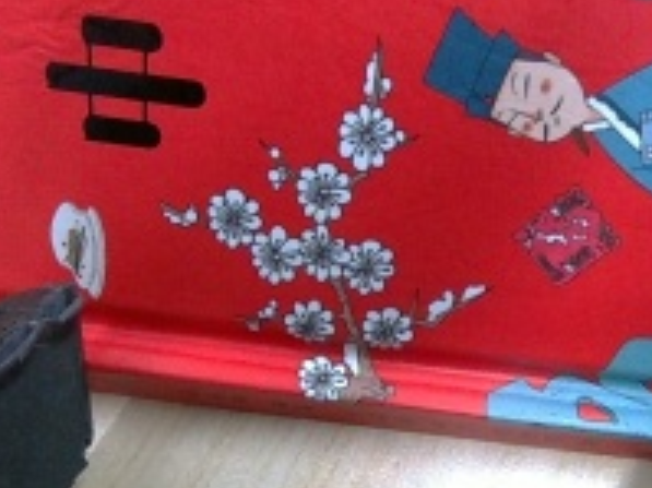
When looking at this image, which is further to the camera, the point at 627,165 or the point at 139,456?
the point at 139,456

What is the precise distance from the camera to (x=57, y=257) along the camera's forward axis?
0.087 m

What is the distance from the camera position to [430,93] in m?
0.075

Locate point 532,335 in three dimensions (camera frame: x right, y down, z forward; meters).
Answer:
(0.025, 0.011, 0.086)

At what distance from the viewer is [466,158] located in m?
0.077

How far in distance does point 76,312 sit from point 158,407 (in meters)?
0.027

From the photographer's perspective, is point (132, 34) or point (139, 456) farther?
point (139, 456)

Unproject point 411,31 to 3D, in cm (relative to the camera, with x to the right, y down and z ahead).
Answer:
(0.9, -2.2, 7.3)

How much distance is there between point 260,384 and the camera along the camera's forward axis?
0.089m

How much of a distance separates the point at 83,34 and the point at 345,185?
32mm

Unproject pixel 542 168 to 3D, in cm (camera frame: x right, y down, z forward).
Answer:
(2.4, -0.8, 7.7)

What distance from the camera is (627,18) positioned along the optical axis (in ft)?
0.226

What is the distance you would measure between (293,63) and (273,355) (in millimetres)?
36

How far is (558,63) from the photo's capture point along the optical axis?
7.2 cm

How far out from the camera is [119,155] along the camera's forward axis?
0.082 m

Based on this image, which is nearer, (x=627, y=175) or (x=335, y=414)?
(x=627, y=175)

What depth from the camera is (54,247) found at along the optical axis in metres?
0.087

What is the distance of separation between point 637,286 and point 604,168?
0.016 meters

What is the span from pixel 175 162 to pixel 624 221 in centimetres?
5.1

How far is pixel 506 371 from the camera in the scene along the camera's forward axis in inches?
3.48
